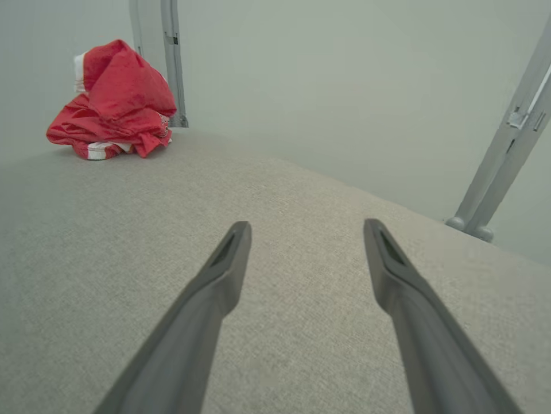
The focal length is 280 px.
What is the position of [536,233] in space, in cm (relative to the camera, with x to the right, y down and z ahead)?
(57.6, 5.9, 57.1)

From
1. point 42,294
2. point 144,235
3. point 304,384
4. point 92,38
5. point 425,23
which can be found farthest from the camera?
point 92,38

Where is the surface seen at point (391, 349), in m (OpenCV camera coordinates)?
(0.088, 0.108, 0.209)

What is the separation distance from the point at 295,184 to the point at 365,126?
14.87 inches

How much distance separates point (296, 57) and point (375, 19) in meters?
0.22

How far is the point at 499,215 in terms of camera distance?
0.60m

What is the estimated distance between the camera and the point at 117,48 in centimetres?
40.1

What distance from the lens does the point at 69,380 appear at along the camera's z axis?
191mm

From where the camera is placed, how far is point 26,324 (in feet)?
0.73

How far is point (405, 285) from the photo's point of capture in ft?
0.24

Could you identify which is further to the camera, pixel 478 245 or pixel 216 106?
pixel 216 106

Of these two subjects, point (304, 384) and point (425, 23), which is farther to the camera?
point (425, 23)

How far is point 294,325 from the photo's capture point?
222 millimetres

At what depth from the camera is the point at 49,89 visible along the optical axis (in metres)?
0.73

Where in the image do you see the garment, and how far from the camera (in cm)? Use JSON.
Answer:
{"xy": [113, 103], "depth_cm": 39.9}

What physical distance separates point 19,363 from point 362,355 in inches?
9.56

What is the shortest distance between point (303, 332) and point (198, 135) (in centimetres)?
46.3

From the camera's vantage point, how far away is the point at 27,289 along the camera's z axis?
0.25 metres
